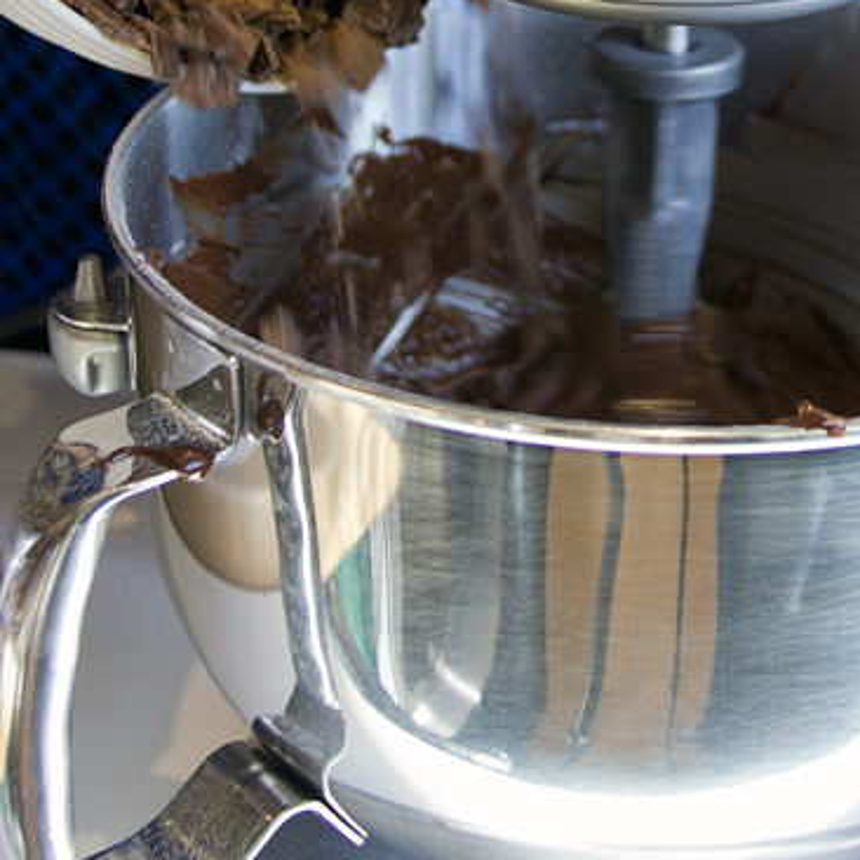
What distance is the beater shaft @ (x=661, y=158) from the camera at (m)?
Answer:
~0.601 meters
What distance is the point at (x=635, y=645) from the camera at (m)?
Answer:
~0.466 meters
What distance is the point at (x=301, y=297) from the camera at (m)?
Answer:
~0.630 meters
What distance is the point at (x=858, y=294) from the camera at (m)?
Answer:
~0.672 meters
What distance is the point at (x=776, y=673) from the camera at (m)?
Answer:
~0.470 meters
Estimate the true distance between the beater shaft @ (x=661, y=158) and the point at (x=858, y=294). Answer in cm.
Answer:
~9.7 centimeters
